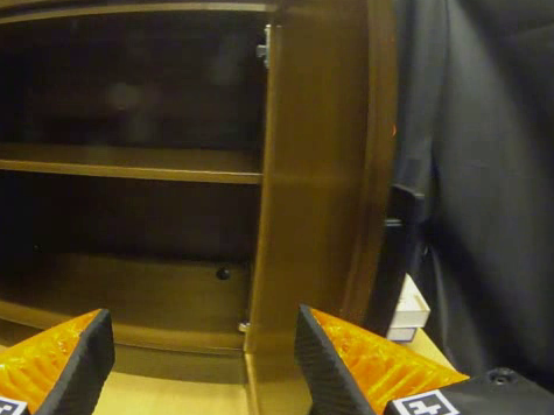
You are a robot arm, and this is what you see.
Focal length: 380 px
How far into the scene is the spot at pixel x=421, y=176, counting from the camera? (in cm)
124.2 centimetres
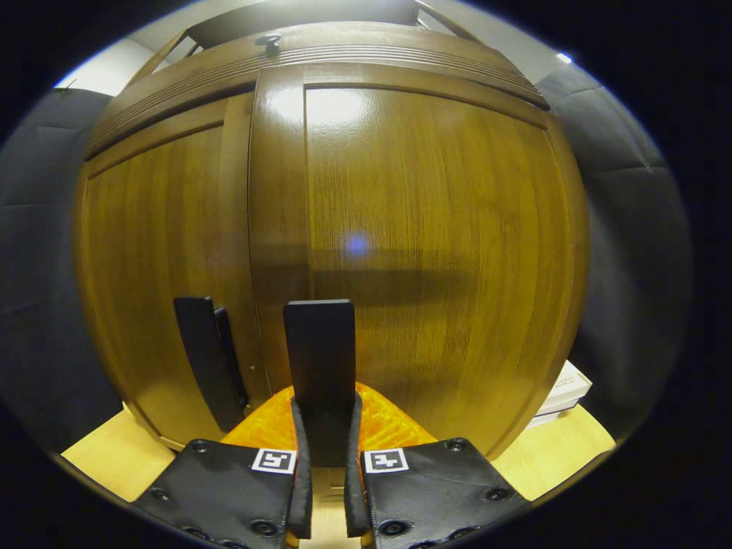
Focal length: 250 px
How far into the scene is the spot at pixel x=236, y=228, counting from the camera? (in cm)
11.8 centimetres
